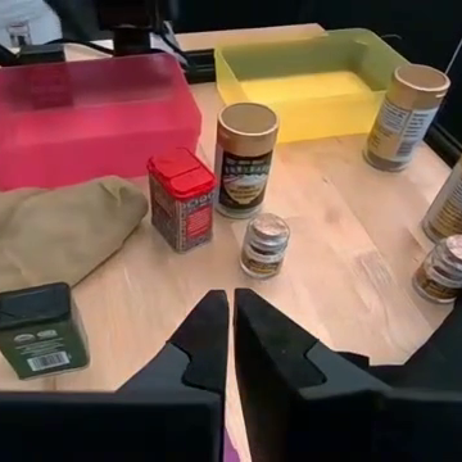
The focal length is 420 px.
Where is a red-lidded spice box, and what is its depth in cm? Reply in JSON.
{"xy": [181, 179], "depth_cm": 38.0}
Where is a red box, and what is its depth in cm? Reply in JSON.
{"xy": [78, 117], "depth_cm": 58.6}
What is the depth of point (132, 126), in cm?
57.1
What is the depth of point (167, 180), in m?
0.380
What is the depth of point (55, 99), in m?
0.590
